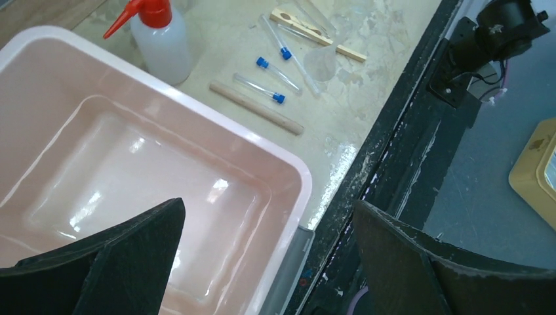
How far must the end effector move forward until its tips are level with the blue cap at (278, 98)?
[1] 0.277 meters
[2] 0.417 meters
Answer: 1
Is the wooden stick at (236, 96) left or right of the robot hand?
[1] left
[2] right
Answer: 1
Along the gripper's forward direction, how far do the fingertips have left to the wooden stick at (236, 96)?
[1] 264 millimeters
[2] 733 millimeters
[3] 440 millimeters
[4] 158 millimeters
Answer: 1
